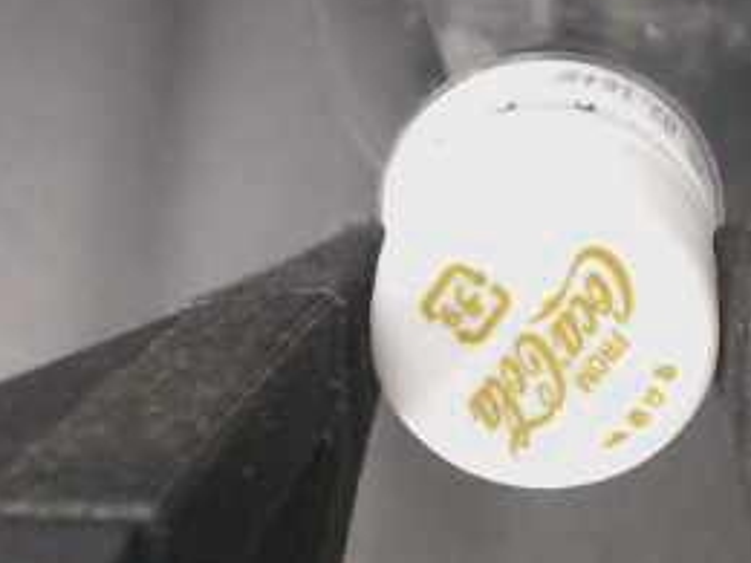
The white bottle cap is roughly 3 cm across.
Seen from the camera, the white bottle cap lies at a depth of 15 cm.
